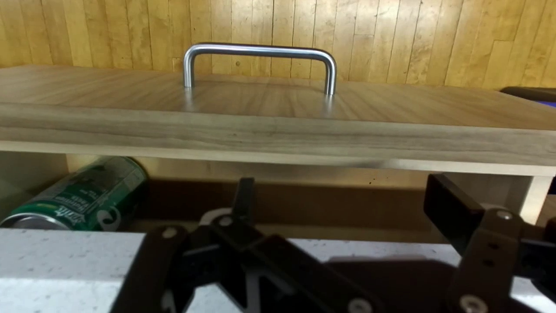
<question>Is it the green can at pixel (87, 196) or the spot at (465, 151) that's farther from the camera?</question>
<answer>green can at pixel (87, 196)</answer>
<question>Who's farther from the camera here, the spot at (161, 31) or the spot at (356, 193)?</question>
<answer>spot at (161, 31)</answer>
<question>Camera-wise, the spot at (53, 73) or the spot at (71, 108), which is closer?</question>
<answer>spot at (71, 108)</answer>
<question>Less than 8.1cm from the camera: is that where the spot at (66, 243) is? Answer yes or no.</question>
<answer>No.</answer>
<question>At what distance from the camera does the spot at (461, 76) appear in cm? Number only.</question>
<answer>94.3</answer>
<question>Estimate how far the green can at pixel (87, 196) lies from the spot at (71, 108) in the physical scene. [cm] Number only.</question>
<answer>7.3</answer>
